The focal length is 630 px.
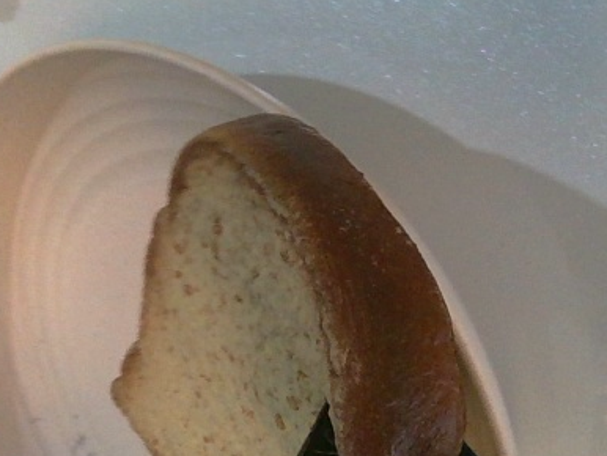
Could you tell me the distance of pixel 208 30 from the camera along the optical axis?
0.18m

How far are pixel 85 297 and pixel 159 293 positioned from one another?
0.09 m

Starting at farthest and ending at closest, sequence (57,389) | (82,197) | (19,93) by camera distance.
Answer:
(57,389)
(82,197)
(19,93)

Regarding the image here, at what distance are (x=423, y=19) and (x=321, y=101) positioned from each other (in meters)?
0.03

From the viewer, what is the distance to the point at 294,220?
8.7cm

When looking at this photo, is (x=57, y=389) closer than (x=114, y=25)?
No

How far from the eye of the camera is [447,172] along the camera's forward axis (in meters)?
0.15

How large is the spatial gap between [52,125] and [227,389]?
0.379 ft

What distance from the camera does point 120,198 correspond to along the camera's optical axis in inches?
8.24

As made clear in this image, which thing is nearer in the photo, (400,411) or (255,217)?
(400,411)

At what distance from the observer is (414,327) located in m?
0.08

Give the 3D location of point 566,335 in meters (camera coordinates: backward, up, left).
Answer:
(-0.143, -0.025, -0.062)

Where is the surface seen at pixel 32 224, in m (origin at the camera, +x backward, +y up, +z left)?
(-0.236, 0.001, 0.100)

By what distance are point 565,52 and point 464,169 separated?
1.30 inches

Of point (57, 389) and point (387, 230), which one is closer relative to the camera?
point (387, 230)

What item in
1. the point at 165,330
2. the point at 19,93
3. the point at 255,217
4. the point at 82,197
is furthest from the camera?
the point at 82,197

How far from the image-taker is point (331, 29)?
0.16 metres

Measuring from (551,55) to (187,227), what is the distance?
8.4 cm

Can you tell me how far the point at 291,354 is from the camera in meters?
0.10

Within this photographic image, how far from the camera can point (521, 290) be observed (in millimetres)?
147

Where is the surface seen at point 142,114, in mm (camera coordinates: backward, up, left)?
(-185, 32, 46)

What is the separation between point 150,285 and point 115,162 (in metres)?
0.06

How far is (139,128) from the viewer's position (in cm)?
19.0
